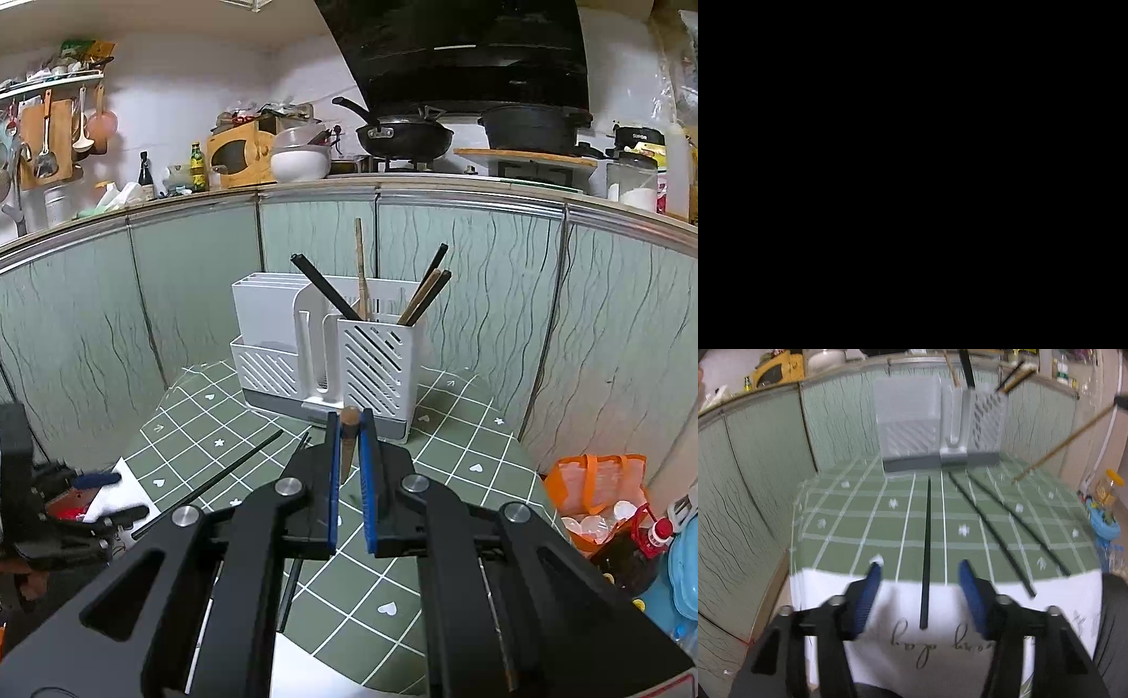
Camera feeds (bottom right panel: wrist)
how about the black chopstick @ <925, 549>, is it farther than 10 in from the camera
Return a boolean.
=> false
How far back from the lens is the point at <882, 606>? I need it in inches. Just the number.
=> 5.8
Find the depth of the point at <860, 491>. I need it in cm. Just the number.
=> 28.8
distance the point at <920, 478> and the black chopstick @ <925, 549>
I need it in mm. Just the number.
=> 158
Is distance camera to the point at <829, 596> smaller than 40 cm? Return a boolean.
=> true
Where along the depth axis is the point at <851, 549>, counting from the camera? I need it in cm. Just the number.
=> 19.9
